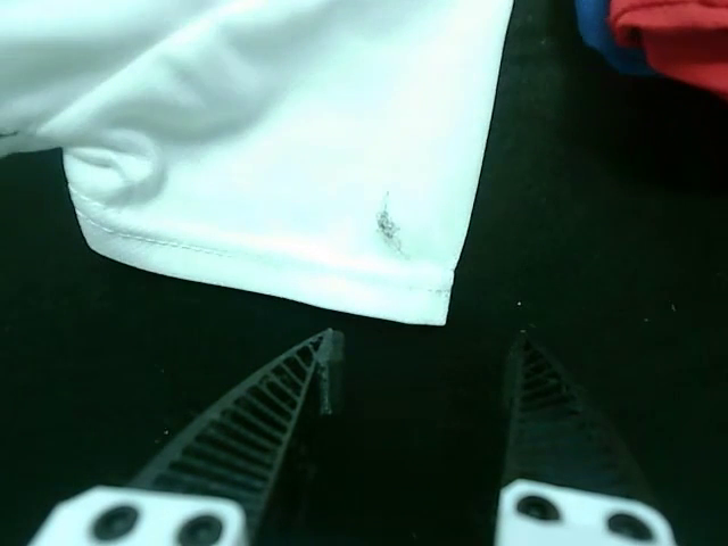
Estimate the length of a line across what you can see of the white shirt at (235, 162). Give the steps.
Real span ≈ 12.6 cm
Opposite edges: (64, 162), (481, 162)
Span in pixels = 481 − 64 = 417 px
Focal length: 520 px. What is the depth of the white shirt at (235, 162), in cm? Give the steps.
Distance = focal length × real span ÷ span in pixels = 520 × 12.6 ÷ 417 = 15.7 cm
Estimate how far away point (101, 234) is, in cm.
16.2
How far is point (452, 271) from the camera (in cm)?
15.9
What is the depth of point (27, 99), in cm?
15.0
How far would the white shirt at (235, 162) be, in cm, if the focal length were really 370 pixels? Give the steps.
Distance = focal length × real span ÷ span in pixels = 370 × 12.6 ÷ 417 = 11.2 cm
